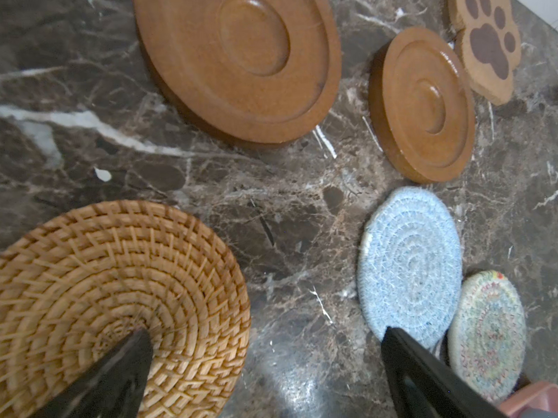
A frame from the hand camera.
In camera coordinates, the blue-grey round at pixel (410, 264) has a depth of 16.8 cm.
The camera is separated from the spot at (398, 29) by 18.7 cm.
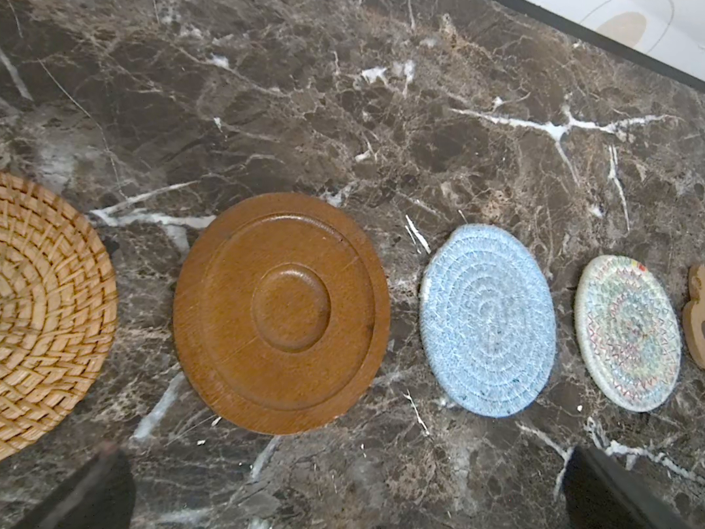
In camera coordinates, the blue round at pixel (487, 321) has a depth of 27.4 cm.
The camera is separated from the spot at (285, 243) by 22.3 cm.
